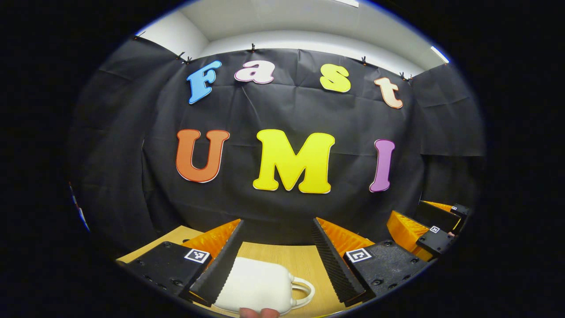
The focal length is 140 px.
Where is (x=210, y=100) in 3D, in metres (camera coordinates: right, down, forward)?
(-0.374, -0.353, 0.603)

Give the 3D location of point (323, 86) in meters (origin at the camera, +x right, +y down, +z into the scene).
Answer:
(0.217, -0.436, 0.610)

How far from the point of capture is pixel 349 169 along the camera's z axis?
569mm

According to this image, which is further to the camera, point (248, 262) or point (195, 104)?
point (195, 104)

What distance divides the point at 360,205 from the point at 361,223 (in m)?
0.12

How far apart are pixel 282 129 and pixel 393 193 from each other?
70.2cm

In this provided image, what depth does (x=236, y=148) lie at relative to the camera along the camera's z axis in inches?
22.51

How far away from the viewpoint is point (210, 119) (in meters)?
0.59

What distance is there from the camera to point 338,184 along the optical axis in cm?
56.3

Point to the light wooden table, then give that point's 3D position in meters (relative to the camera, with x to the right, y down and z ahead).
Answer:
(304, 263), at (0.095, 0.482, 0.427)

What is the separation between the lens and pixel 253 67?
62.5 cm

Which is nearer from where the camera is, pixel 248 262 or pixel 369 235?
pixel 248 262

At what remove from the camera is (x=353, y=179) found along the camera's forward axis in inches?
22.23

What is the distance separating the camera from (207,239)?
8.5 centimetres

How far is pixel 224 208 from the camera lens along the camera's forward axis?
21.49 inches

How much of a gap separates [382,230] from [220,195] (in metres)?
0.89

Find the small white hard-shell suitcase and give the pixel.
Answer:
[258,285]

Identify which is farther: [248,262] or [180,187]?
[180,187]

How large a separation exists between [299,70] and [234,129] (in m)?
0.50
